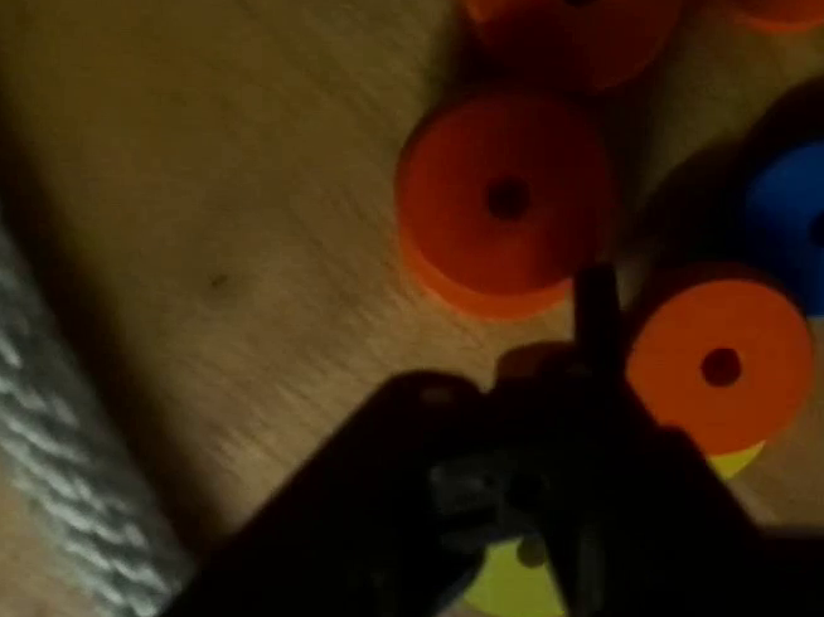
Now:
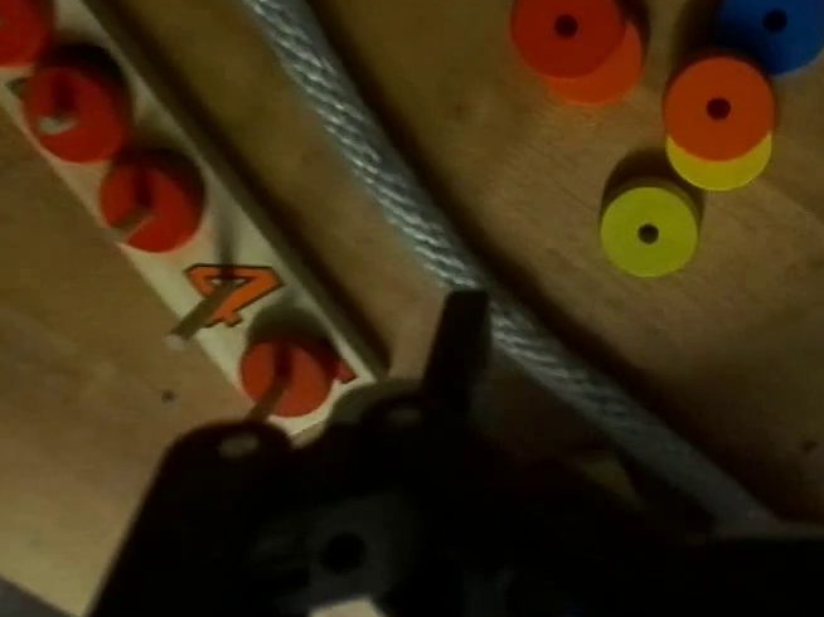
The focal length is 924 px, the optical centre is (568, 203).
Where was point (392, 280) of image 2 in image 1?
[3, 581]
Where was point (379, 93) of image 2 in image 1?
[51, 225]
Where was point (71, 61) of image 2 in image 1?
out of view
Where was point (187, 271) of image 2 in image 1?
out of view
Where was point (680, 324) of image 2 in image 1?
out of view
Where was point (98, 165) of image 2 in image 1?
out of view
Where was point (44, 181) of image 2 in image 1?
out of view
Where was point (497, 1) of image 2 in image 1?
[339, 96]
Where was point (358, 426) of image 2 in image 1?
on the gripper
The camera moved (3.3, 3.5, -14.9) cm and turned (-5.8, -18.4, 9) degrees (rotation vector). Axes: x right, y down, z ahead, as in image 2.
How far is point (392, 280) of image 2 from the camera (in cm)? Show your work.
Same point in image 1: (3, 581)
Lens distortion: small
Corrected for the turn = (3, 581) rotated by (5.8, 18.4, -9) degrees = (412, 489)
Shift in y = 489 - 280 = 209 px
Pixels from centre = 489 - 203 = 286 px
Depth = (focal length * move down - pixels from centre * move ahead) / shift = (924 * 3.5 - 286 * (-14.9)) / 209 = (3234 - (-4261.4)) / 209 = 7495.4 / 209 = 35.9 cm
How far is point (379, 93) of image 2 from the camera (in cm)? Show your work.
Same point in image 1: (51, 225)
Lens distortion: small
Corrected for the turn = (51, 225) rotated by (5.8, 18.4, -9) degrees = (392, 184)
Shift in y = 184 - 93 = 91 px
Pixels from centre = 184 - 203 = -19 px
Depth = (focal length * move down - pixels from centre * move ahead) / shift = (924 * 3.5 - (-19) * (-14.9)) / 91 = (3234 - 283.1) / 91 = 2950.9 / 91 = 32.4 cm
